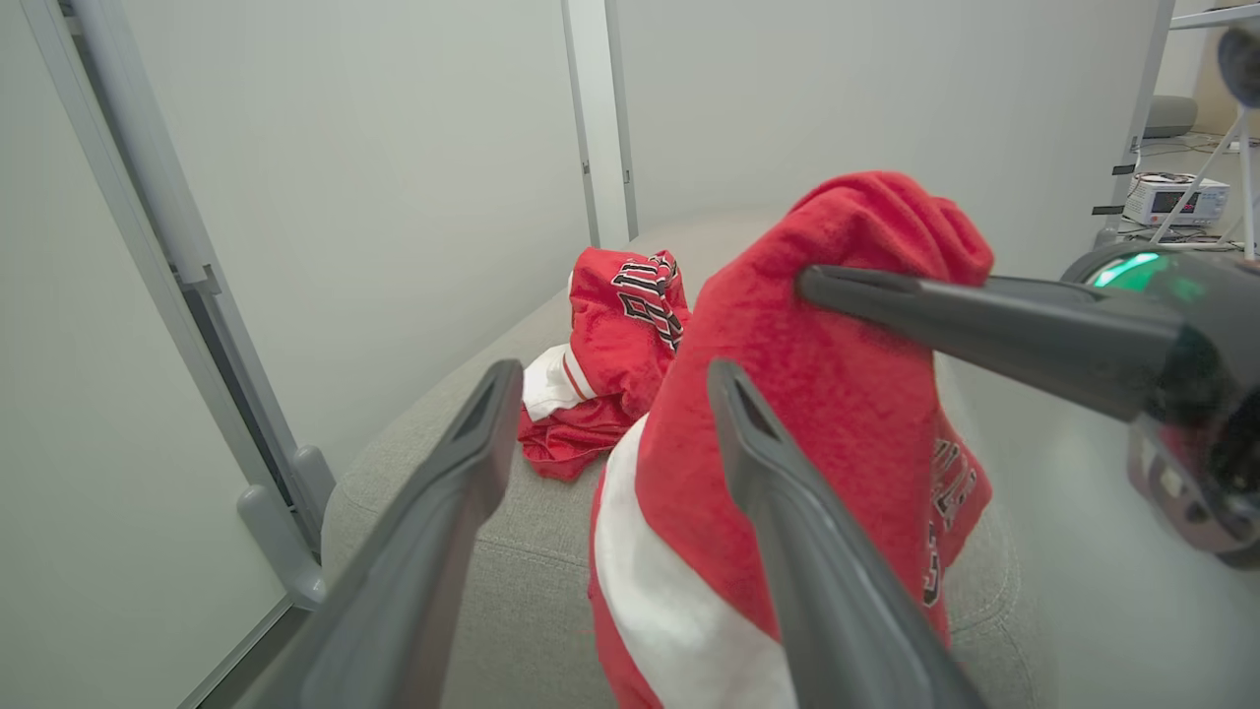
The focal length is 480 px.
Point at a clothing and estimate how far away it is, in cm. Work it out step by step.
Position in the image: (593, 380)
Edges: (547, 476), (650, 256)
Size in the image = √((650 - 547)² + (476 - 256)²) = 243 px
Actual size ≈ 19.3 cm
Depth = focal length × actual size / size in the image = 480 × 19.3 / 243 = 38.1 cm
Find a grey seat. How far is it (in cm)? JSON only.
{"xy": [523, 661], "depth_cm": 32.8}
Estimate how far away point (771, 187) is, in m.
1.218
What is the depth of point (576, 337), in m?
0.373
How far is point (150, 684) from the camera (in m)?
0.475
